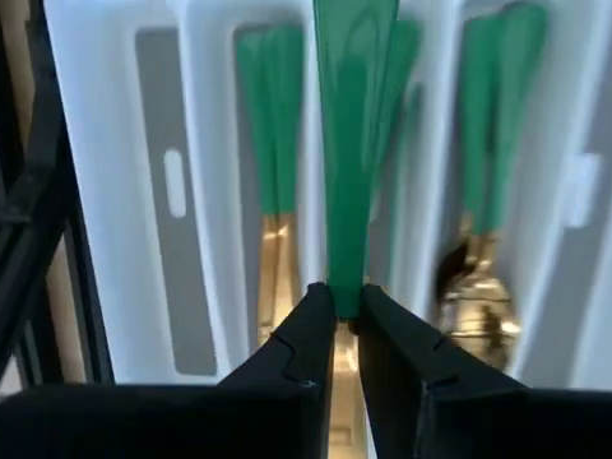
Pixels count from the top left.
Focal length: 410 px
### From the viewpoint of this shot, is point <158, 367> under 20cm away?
No

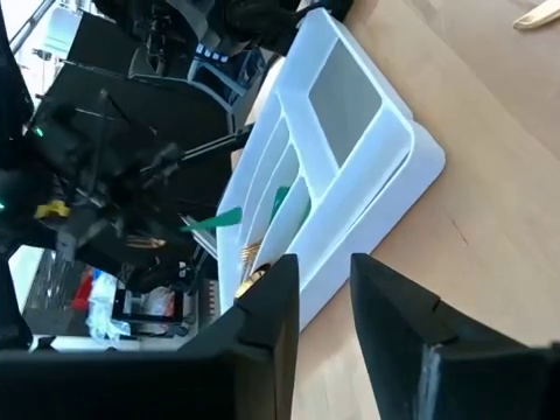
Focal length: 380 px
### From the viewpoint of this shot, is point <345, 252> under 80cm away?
Yes

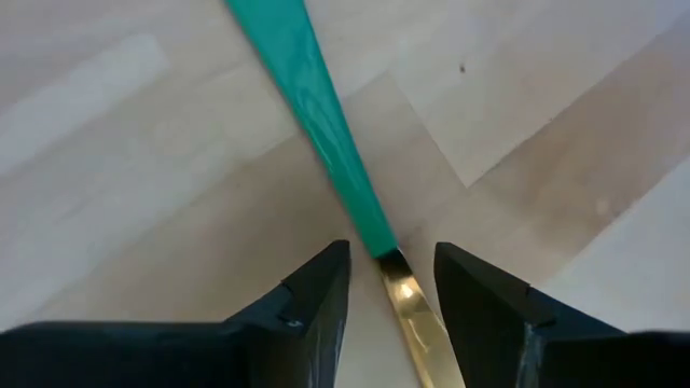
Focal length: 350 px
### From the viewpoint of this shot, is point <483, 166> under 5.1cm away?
No

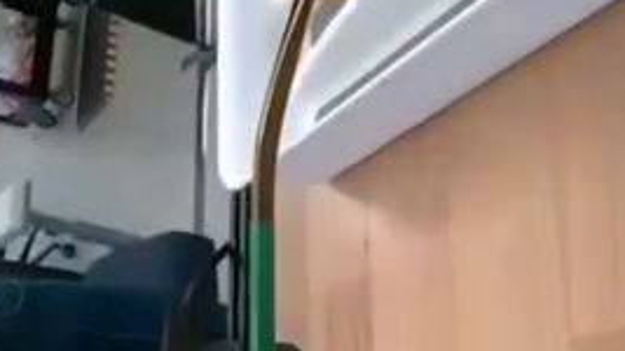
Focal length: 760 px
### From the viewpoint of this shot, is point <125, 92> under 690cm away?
Yes

